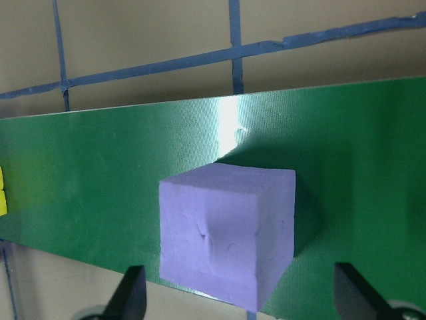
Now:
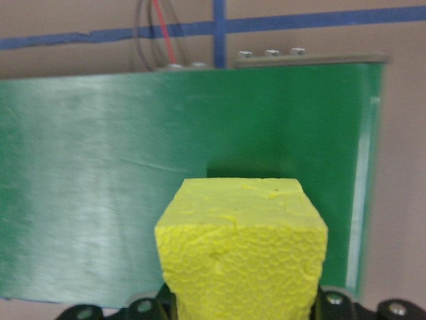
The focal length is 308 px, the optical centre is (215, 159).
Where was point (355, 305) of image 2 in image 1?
on the gripper
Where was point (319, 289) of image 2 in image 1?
on the gripper
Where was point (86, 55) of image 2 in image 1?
[406, 43]
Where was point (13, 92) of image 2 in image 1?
[398, 93]
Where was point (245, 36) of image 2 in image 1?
out of view
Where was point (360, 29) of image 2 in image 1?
out of view
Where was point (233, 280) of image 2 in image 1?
out of view
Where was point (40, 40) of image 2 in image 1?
[342, 32]
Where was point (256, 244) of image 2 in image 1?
out of view
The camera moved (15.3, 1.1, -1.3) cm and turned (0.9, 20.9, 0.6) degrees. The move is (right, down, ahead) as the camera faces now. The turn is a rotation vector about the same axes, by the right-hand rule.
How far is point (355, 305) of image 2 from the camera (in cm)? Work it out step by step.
In image 1: it moves with the camera, so can't triangulate
Depth by eye ≈ 10.7 cm
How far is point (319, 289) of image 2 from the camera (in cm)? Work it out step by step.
In image 1: it moves with the camera, so can't triangulate
Depth by eye ≈ 12.1 cm
